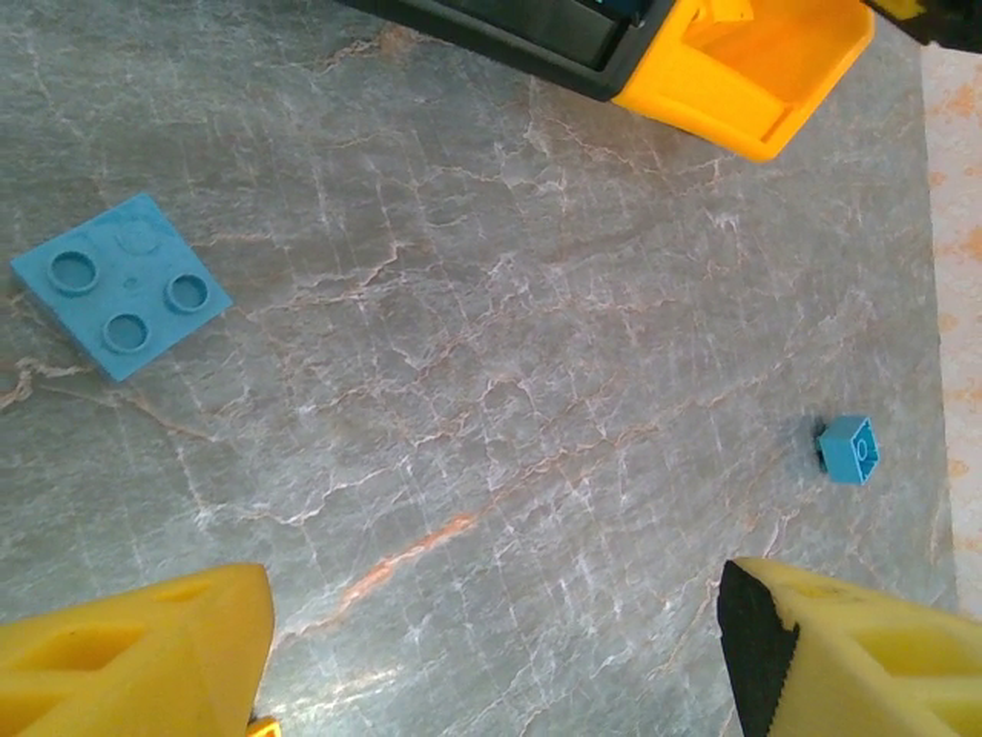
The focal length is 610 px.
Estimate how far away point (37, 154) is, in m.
0.14
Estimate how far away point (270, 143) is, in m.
0.18
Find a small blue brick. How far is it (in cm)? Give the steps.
Location: (847, 449)
Endpoints: (846, 415), (846, 484)
Size in the image = 484 - 415 = 69 px
True size: about 4.3 cm
Distance = focal length * true size / size in the image = 610 * 4.3 / 69 = 38.0 cm
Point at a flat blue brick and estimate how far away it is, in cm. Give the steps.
Location: (123, 284)
Endpoints: (65, 328), (180, 236)
Size in the image = sqrt((180 - 65)^2 + (328 - 236)^2) = 147 px
True size: about 3.2 cm
Distance = focal length * true size / size in the image = 610 * 3.2 / 147 = 13.3 cm
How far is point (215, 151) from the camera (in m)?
0.17
